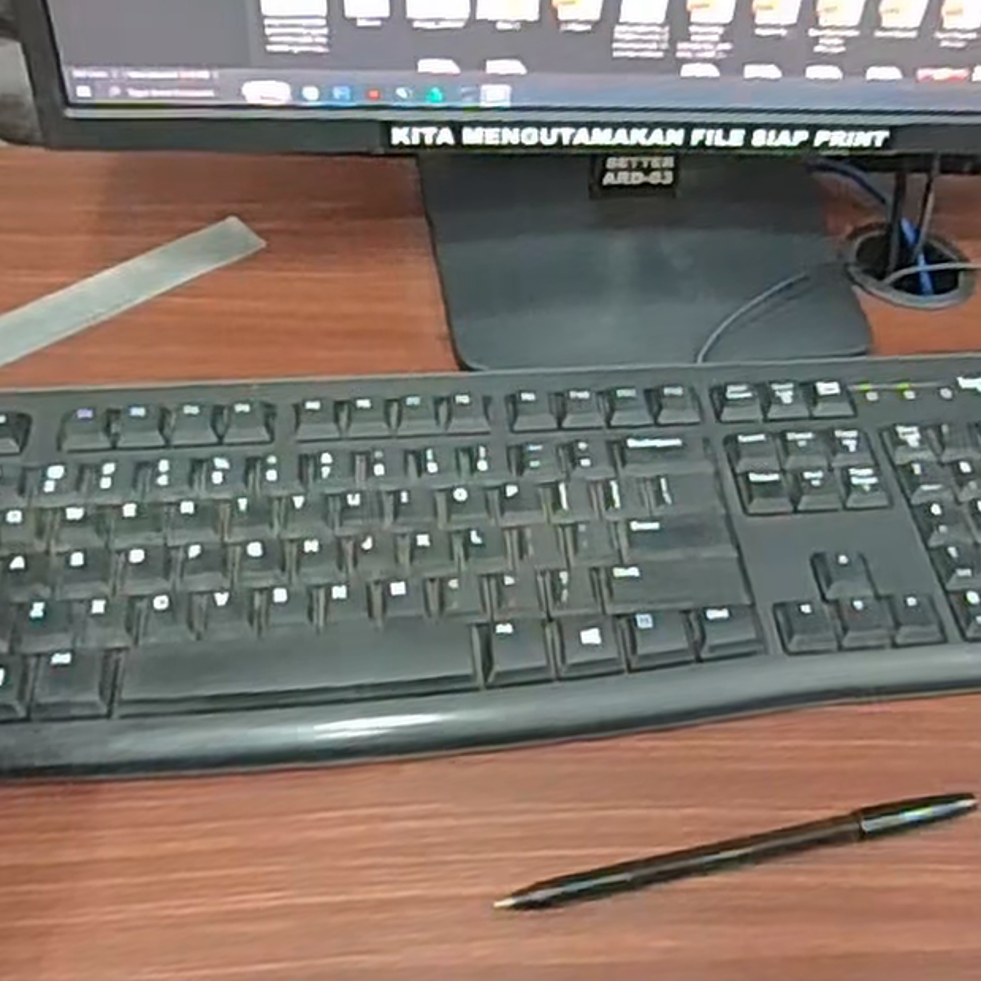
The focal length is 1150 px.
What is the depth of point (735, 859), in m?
0.344
